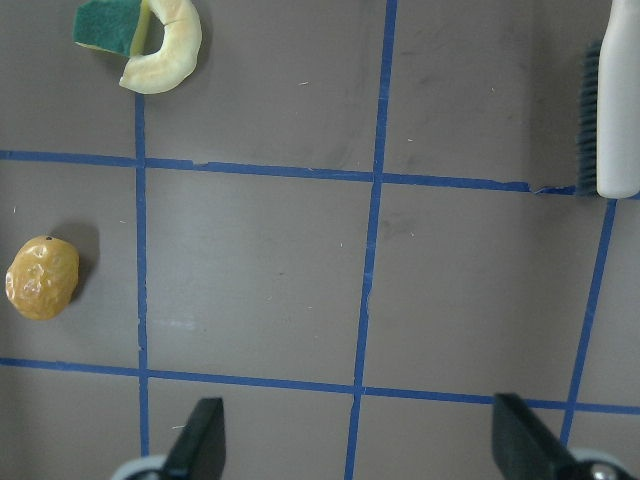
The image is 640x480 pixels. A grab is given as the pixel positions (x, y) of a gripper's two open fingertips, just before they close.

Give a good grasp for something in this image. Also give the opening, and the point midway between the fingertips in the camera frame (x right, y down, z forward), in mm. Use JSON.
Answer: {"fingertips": [[23, 238], [57, 318]], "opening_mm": 90, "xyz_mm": [-292, 39, 482]}

